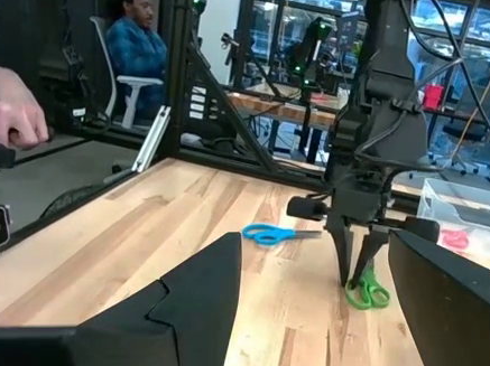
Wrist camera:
The distance from the camera to the blue scissors located at (265, 234) is 537mm.
The distance from the camera to the green scissors located at (372, 297) is 448mm.
The horizontal and vertical correction to target the green scissors located at (372, 297) is 90mm right and 227mm down.
Compared with the fingertips, the blue scissors located at (265, 234) sits off to the side by 48mm left.
